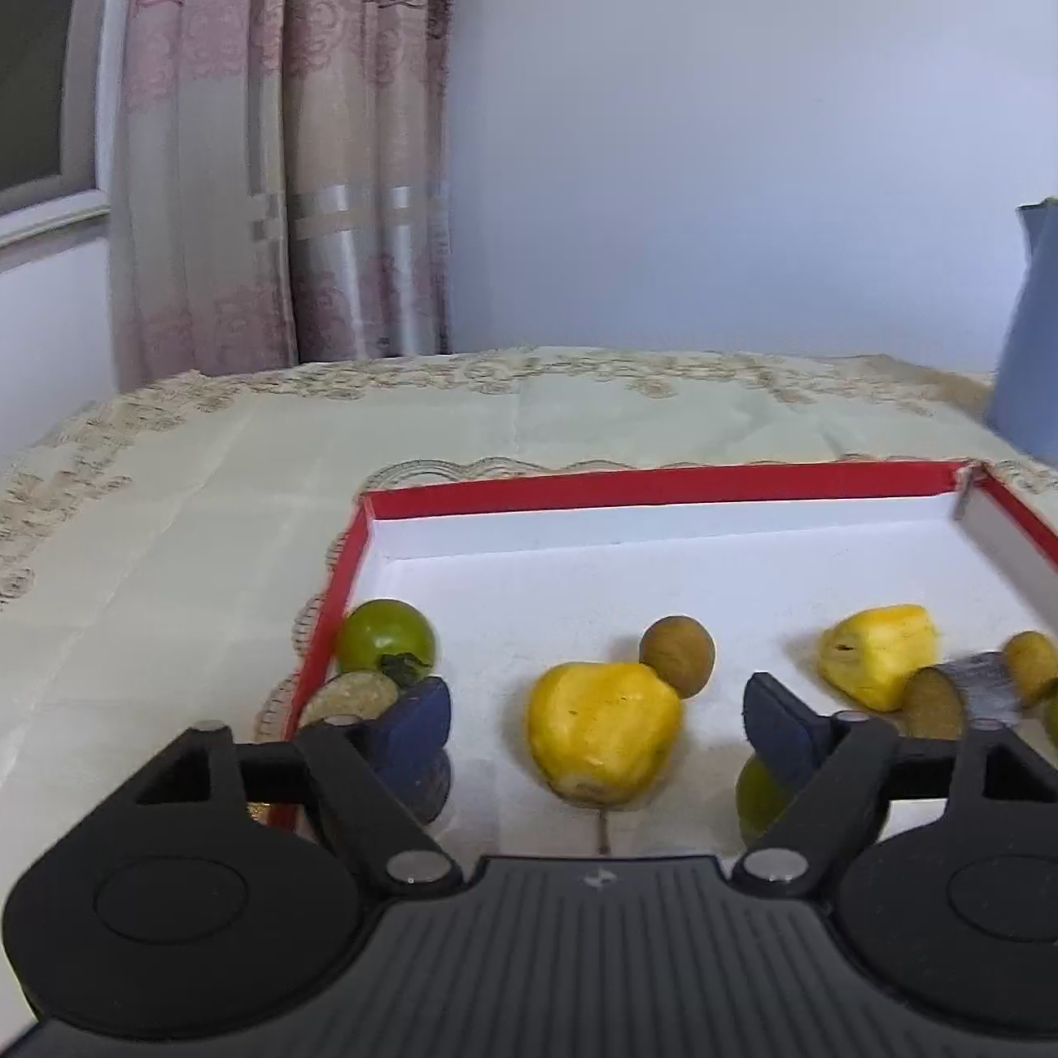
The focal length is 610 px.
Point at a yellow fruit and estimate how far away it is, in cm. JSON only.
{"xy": [601, 725], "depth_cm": 16.2}
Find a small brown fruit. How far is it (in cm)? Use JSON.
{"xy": [678, 648], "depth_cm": 18.5}
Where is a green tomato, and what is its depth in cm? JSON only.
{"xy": [384, 637], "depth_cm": 18.2}
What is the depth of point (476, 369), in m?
0.481
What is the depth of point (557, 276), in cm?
109.6
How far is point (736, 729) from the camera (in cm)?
19.0
